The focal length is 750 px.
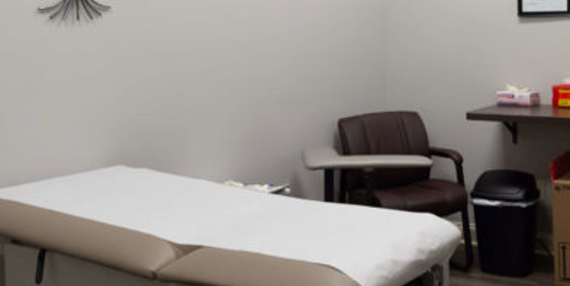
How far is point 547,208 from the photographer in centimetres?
393

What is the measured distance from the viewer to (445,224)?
196cm

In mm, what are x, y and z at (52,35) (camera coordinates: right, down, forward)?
(-769, -364, 2645)

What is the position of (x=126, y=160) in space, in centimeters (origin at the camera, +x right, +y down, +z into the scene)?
(-58, 6, 295)

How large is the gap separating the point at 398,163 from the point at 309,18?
95 centimetres

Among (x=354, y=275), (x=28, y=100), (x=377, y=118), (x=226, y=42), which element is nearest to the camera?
(x=354, y=275)

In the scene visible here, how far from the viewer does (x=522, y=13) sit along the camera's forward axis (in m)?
3.83

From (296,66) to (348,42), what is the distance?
489 mm

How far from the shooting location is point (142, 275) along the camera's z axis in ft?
5.87

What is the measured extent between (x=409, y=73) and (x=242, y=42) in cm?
128

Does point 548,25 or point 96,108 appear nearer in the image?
point 96,108

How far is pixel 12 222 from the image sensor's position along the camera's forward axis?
7.07 ft

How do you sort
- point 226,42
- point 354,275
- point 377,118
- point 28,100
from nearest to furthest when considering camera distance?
point 354,275, point 28,100, point 226,42, point 377,118

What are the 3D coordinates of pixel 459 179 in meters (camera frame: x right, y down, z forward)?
(0.90, 0.19, 3.80)

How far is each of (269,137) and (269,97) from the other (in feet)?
0.60

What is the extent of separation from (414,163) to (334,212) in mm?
1316

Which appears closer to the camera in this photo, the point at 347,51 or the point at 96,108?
the point at 96,108

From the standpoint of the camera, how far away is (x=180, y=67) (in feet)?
10.2

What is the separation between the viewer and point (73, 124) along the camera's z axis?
2.73 m

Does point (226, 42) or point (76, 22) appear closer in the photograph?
point (76, 22)

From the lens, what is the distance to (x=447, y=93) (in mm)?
4170

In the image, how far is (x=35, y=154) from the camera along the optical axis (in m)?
2.62

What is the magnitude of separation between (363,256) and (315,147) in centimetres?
217
